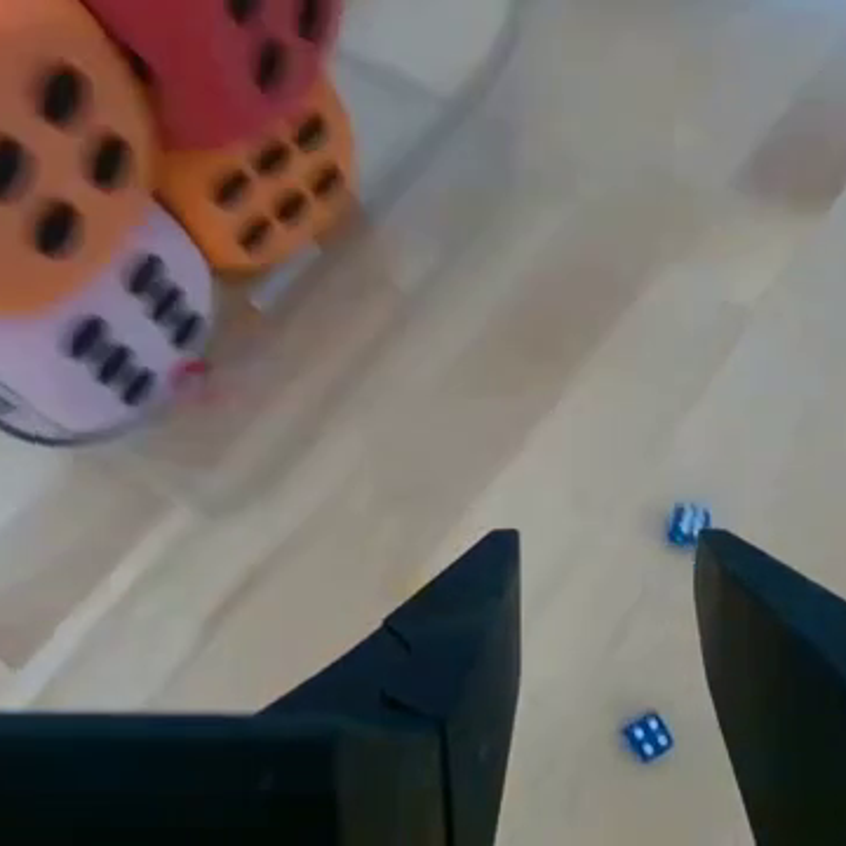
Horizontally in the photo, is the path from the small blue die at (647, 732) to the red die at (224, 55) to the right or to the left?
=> left
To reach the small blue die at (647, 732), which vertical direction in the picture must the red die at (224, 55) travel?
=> down
